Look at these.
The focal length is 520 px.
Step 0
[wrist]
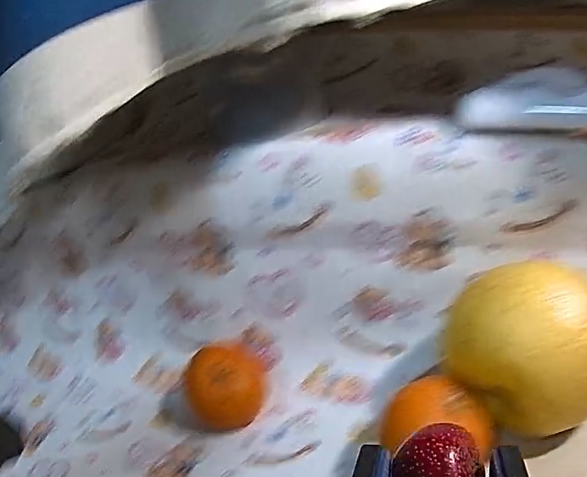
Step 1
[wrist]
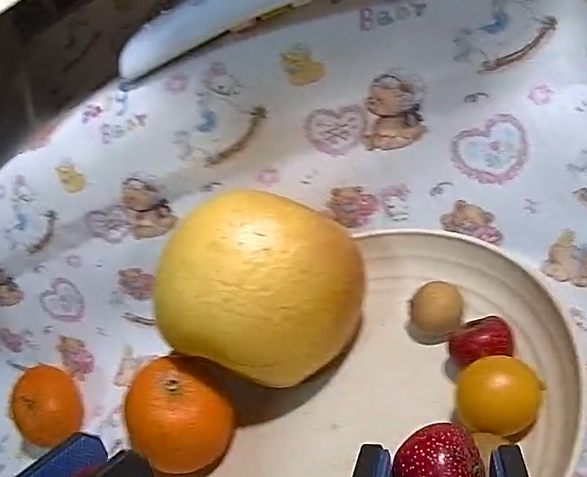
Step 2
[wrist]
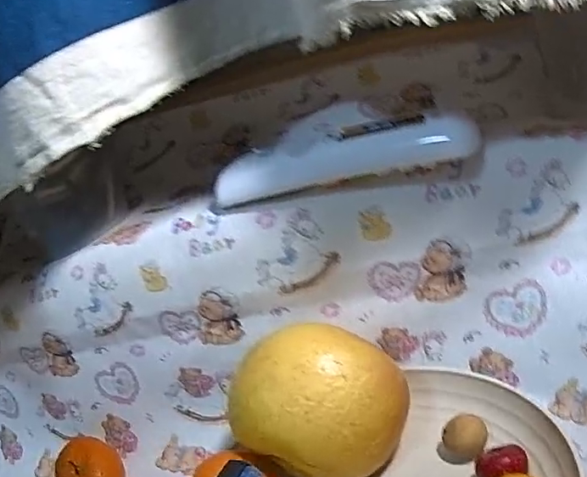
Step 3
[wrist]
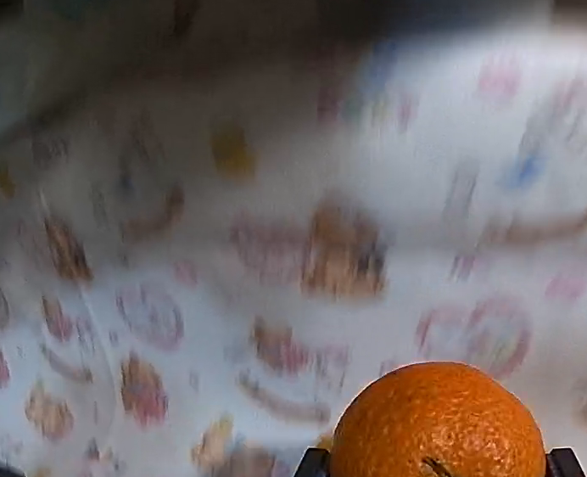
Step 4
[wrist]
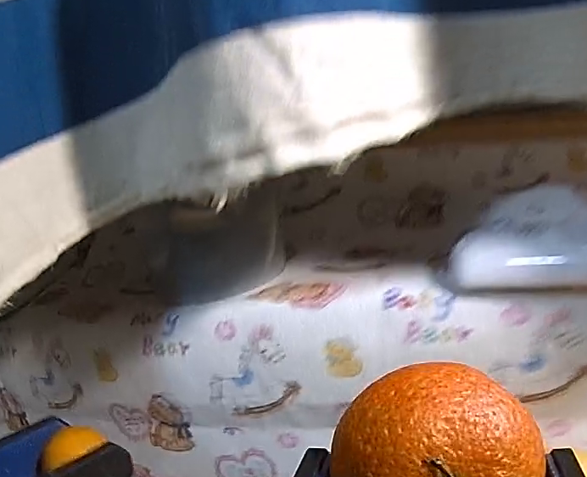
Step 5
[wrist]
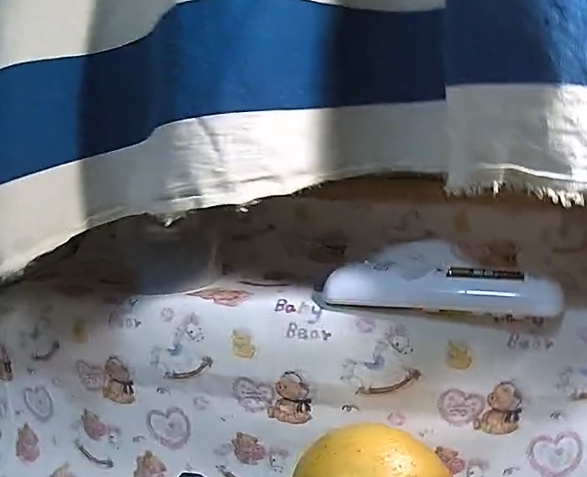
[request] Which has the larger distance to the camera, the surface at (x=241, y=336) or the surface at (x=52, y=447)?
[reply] The surface at (x=52, y=447).
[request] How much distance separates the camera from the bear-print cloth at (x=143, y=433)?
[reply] 35.2cm.
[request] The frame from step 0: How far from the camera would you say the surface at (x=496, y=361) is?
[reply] 20.0cm.
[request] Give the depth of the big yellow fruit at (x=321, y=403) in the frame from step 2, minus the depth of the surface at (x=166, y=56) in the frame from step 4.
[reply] 3.7cm.
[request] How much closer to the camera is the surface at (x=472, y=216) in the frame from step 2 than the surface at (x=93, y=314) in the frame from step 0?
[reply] 13.4cm.
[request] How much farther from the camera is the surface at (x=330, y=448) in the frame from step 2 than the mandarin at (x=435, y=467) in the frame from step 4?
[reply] 12.4cm.
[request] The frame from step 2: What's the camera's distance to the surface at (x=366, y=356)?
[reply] 23.1cm.
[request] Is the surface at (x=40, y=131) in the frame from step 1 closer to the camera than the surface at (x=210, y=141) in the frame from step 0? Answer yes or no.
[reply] Yes.
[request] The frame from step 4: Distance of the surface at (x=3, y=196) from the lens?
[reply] 17.6cm.
